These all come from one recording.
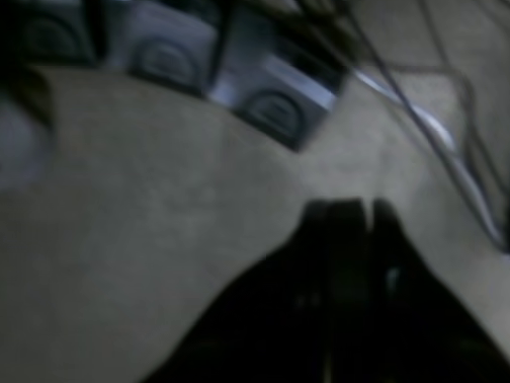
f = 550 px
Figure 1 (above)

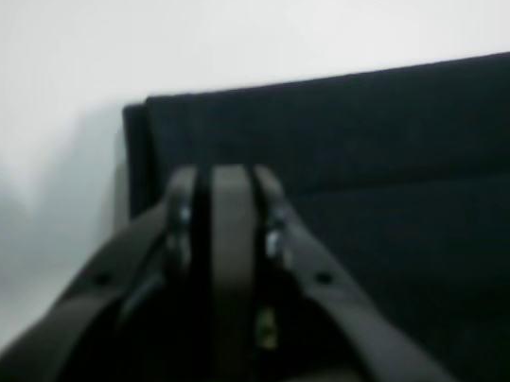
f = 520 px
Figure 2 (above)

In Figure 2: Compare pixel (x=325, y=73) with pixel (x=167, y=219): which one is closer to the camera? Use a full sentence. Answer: From the camera's viewpoint, the closer of pixel (x=325, y=73) and pixel (x=167, y=219) is pixel (x=167, y=219).
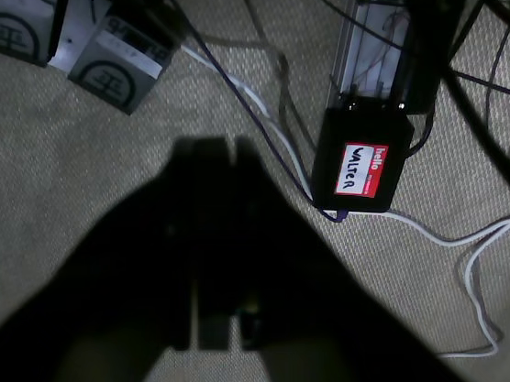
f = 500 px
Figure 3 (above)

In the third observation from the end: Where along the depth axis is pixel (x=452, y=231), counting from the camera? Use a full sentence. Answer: The camera depth at pixel (x=452, y=231) is 65.7 centimetres.
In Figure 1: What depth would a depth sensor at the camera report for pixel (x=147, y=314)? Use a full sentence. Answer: Seen from the camera, pixel (x=147, y=314) lies at a depth of 81.3 centimetres.
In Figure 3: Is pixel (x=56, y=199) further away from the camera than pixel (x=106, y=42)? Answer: Yes
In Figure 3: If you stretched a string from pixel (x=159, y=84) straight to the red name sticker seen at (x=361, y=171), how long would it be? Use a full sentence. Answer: The segment joining pixel (x=159, y=84) and the red name sticker seen at (x=361, y=171) has a length of 27.4 centimetres.
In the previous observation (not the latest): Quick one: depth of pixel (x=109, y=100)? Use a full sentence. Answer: Along the camera's viewing axis, pixel (x=109, y=100) is 20.5 centimetres out.
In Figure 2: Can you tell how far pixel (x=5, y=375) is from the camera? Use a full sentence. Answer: Pixel (x=5, y=375) lies at roughly 6.2 centimetres from the camera.
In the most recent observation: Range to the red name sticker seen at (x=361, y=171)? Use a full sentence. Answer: The picture puts the red name sticker seen at (x=361, y=171) at a depth of 62.5 centimetres.
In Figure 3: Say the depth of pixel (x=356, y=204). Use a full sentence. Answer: Pixel (x=356, y=204) is at a depth of 65.1 centimetres.
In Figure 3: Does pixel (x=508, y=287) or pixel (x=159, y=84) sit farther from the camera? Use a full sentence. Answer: Between pixel (x=159, y=84) and pixel (x=508, y=287), the one that lies farther from the camera is pixel (x=508, y=287).
